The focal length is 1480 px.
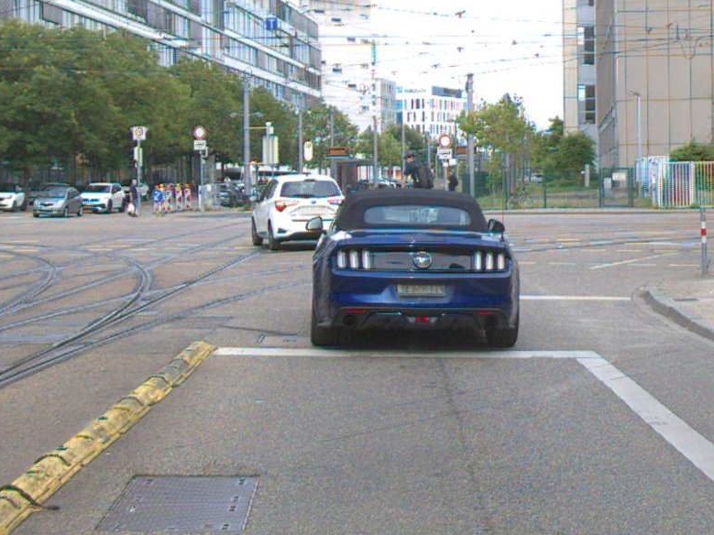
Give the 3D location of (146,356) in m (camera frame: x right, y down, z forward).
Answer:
(-1.78, 0.72, 12.81)

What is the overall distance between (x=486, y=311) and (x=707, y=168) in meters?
57.1

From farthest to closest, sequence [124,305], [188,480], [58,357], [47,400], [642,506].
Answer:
[124,305]
[58,357]
[47,400]
[188,480]
[642,506]

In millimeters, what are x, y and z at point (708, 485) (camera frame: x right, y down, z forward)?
(1766, 1050, 7421)

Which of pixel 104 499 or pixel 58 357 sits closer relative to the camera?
pixel 104 499

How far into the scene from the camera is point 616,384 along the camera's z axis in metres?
11.1

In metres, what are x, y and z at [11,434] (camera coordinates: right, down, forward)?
(-2.04, 0.94, 9.06)

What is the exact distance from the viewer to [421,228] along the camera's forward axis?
13.0 metres

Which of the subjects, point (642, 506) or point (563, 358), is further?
point (563, 358)

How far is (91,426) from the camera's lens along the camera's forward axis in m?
9.31

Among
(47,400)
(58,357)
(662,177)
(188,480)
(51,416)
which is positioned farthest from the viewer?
(662,177)

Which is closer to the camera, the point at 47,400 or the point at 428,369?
the point at 47,400

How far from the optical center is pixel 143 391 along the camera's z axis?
10234 mm

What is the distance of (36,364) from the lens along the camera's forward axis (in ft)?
41.4

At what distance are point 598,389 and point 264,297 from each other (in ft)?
28.0

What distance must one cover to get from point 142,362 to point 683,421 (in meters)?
4.97

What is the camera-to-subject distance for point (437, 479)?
7657 mm

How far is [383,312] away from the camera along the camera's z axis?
12.5 m

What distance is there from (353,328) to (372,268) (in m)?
0.51

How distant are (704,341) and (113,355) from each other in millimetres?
5517

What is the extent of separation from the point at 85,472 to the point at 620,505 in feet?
9.13

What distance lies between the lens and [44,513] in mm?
6958

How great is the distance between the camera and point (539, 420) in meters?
9.59
